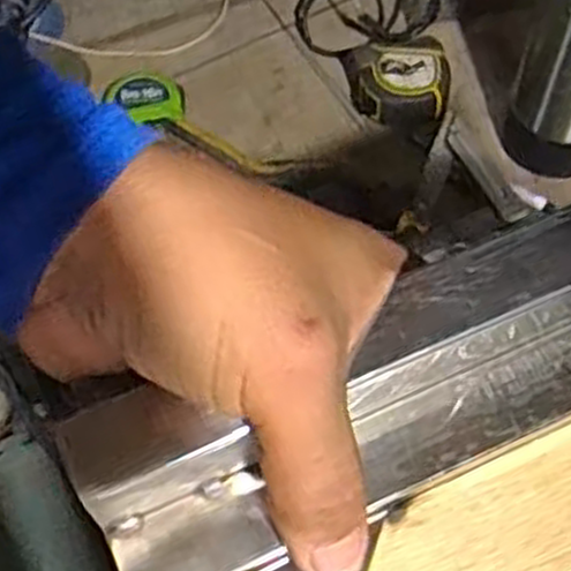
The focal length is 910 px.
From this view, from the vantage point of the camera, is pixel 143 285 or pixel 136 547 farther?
pixel 136 547

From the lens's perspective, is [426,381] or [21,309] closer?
[21,309]

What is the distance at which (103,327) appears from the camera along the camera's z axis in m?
0.219

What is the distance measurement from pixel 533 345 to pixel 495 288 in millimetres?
29

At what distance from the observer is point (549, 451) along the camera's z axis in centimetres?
25.8

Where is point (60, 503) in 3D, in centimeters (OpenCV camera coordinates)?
(-35.6, 34.6, 144.8)

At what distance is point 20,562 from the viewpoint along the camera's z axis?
1.414m

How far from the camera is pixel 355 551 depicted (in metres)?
0.236

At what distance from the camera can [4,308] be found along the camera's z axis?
23.2 cm

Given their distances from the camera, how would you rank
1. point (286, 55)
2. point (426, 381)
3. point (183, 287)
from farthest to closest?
1. point (286, 55)
2. point (426, 381)
3. point (183, 287)

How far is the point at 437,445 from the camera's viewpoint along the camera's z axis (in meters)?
0.254

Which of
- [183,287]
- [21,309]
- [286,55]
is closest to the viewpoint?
[183,287]

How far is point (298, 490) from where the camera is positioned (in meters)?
0.217

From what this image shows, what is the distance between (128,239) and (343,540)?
9.5cm

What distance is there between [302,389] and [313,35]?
696mm

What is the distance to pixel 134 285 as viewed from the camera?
0.688 feet

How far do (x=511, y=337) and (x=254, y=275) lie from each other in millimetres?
96

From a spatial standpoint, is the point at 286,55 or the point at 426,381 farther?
the point at 286,55

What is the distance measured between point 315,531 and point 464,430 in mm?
56

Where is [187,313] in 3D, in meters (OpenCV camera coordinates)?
(-0.022, 0.006, 0.208)

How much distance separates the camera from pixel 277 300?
21.0 centimetres

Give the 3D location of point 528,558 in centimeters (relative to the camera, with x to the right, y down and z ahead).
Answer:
(6.6, 7.4, 24.4)

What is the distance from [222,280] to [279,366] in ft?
0.077
